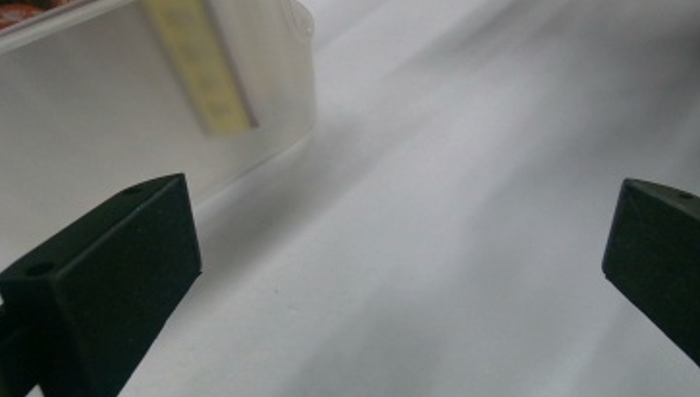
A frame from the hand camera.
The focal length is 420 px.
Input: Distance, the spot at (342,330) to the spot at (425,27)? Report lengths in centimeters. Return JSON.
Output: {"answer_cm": 18.0}
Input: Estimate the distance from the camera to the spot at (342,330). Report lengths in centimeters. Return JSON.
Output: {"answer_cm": 14.8}
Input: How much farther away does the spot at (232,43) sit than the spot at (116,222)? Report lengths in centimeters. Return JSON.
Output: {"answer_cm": 7.2}
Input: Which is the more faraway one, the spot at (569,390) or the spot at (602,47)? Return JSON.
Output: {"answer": "spot at (602,47)"}
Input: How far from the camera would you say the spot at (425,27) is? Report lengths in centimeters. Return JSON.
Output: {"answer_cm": 24.2}
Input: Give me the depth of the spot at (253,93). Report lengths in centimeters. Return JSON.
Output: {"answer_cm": 16.1}
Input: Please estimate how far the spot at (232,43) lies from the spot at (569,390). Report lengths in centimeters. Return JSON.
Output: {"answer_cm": 15.7}
